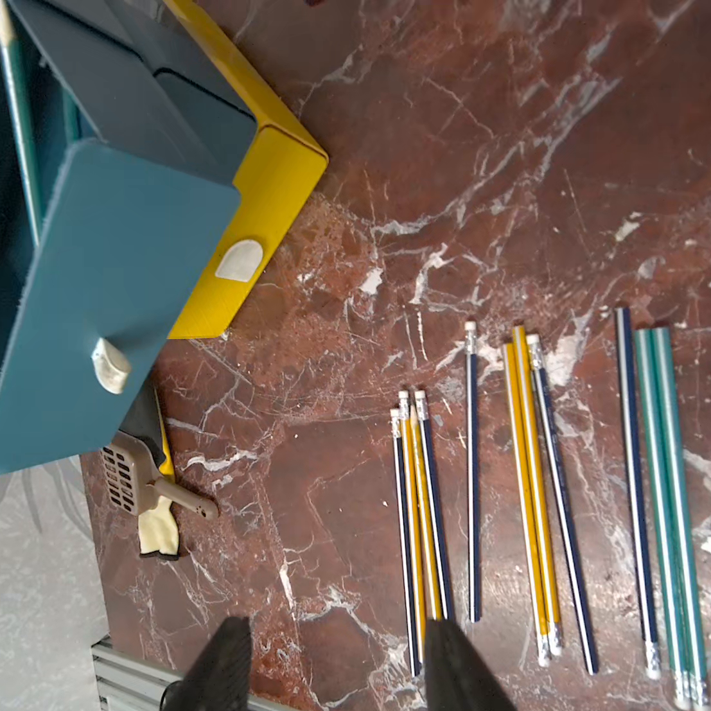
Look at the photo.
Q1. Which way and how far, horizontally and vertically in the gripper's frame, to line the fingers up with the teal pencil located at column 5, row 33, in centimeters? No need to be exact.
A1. 13 cm to the left; 13 cm up.

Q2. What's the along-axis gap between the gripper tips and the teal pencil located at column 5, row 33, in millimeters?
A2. 144 mm.

